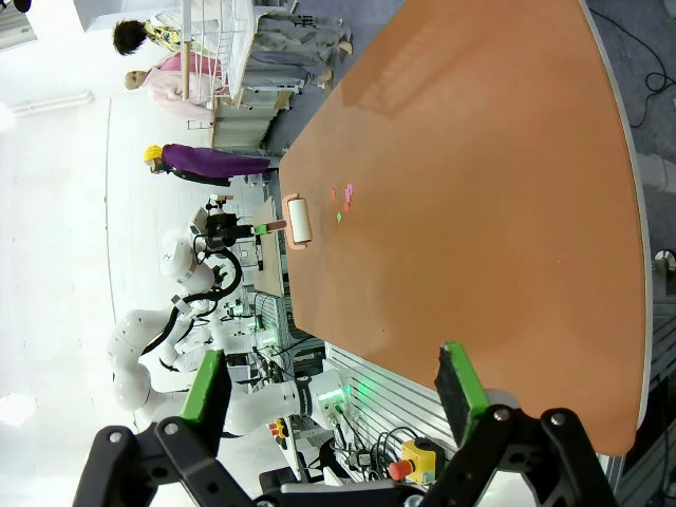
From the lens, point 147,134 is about 4.513 metres away.
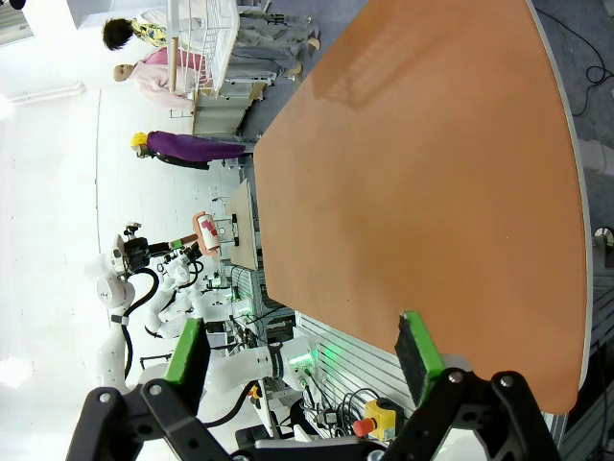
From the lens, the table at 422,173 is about 0.467 metres away.
